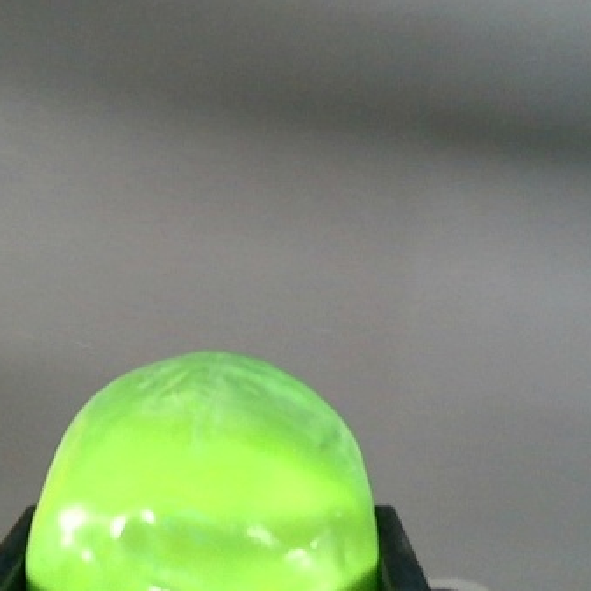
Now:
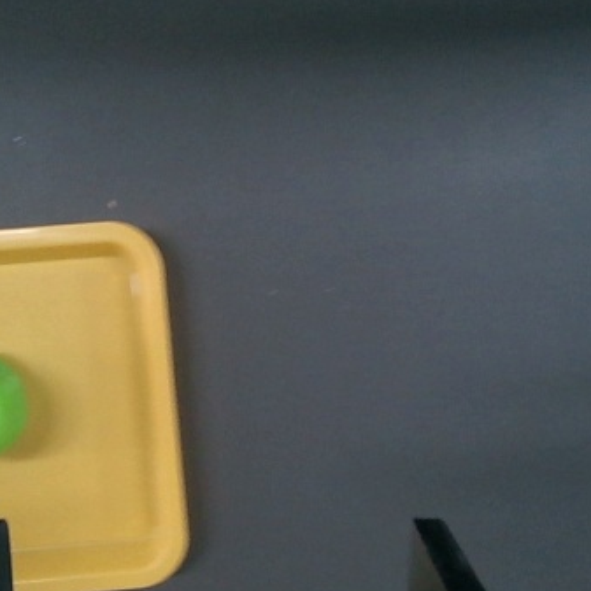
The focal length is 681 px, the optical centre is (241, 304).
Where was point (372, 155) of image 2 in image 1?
[148, 223]
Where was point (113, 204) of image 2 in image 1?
out of view
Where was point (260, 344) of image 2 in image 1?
[4, 383]
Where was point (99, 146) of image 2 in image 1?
out of view
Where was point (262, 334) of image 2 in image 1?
[8, 373]
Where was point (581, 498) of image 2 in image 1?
out of view
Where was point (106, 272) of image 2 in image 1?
out of view
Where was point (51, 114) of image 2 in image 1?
out of view
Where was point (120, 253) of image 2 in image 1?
out of view
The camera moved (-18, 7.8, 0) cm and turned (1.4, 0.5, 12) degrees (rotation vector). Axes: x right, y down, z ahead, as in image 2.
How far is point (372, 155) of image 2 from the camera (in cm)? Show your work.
Match in image 1: (148, 223)
Lens distortion: small
With the camera's turn undone = (148, 223) rotated by (-1.4, -0.5, -12) degrees = (129, 261)
Parallax in x = 129 − 372 = -243 px
Pixels from centre = 129 − 241 = -112 px
Depth = (focal length × move right − pixels from centre × move ahead) ÷ parallax = (681 × (-18) − (-112) × 0) ÷ (-243) = (-12258 − 0) ÷ (-243) = -12258 ÷ (-243) = 50.4 cm
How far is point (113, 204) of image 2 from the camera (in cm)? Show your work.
Match in image 1: out of view, so can't triangulate
Depth by eye ≈ 49.5 cm
